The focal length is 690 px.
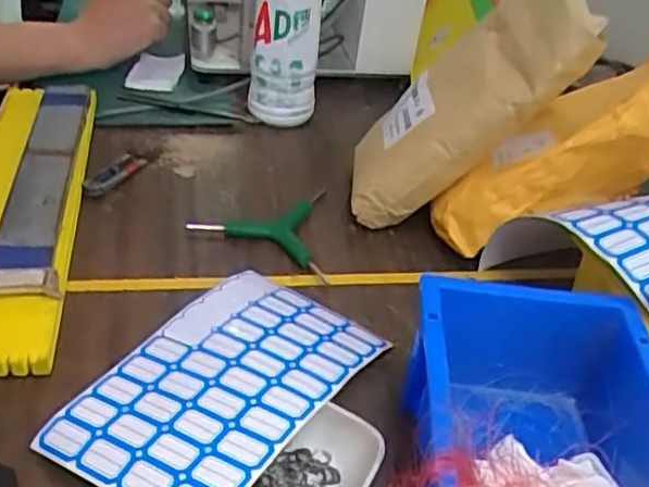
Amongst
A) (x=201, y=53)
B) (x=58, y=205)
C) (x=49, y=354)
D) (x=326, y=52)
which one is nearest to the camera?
(x=49, y=354)

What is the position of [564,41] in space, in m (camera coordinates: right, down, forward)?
(0.154, -0.130, 0.453)

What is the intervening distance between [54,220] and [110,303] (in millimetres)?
80

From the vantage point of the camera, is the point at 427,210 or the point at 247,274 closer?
the point at 247,274

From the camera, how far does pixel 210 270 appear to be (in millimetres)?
500

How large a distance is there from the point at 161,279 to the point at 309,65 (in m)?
0.282

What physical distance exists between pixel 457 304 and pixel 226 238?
7.99 inches

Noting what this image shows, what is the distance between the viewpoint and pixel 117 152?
606mm

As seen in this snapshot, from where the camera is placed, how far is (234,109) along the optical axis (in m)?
0.692

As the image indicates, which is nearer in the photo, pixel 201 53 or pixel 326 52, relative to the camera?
pixel 201 53

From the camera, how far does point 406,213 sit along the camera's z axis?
0.555 meters

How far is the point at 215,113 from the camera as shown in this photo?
0.685 meters

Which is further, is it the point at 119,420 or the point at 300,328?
the point at 300,328

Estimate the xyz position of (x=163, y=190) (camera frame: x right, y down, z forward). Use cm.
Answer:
(-13.7, -4.5, 58.7)

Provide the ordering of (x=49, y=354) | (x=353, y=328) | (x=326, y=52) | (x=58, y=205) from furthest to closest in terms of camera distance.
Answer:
(x=326, y=52)
(x=58, y=205)
(x=353, y=328)
(x=49, y=354)

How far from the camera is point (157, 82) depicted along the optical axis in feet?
2.353

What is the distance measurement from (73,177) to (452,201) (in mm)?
297

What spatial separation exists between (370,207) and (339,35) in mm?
363

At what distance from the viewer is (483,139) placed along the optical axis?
513 millimetres

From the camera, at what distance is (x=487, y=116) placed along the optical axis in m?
0.501

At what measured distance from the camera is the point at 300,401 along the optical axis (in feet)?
1.235

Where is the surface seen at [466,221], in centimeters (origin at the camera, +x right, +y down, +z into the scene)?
(10.6, -1.7, 52.1)

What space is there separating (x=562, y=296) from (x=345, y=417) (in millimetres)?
140
